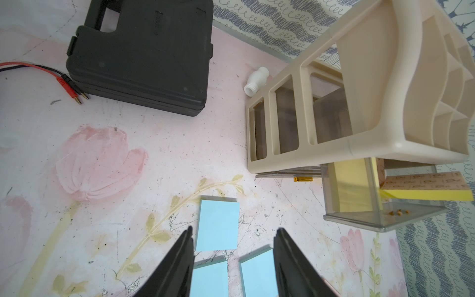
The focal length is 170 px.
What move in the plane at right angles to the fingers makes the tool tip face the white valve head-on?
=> Right: 56 millimetres; up: 40 millimetres
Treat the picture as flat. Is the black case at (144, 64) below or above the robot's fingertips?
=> Above
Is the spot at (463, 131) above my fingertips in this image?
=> Yes
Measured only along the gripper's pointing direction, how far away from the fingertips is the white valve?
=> 348 millimetres
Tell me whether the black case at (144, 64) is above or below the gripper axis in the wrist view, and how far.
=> Up: 75 millimetres
